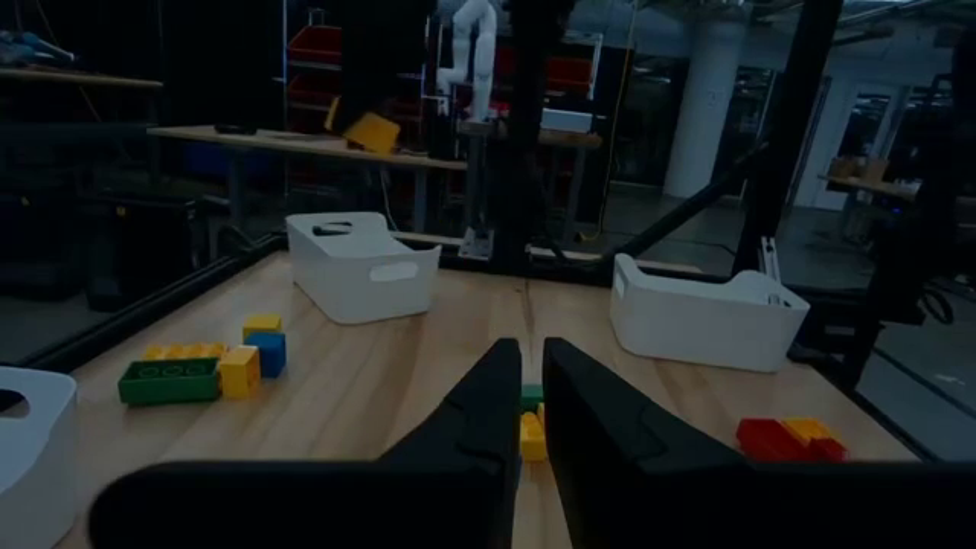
Input: How wide does the hand have to open to take the green block at (160, 382)?
Output: 0.033 m.
Input: Need depth of the red block at (767, 443) from the camera.
Output: 0.379 m.
Input: Distance of the blue cube from the lens?
Output: 0.431 m.
